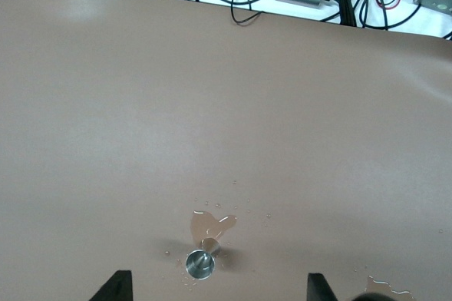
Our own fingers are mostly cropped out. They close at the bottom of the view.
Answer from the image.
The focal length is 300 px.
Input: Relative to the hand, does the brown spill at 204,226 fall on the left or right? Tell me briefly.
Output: left
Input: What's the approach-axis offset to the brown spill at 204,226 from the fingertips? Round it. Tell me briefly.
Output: Approximately 43 cm.
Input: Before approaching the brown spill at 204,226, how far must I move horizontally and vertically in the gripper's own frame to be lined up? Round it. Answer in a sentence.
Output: It's 6 cm to the left and 8 cm down in the gripper's frame.
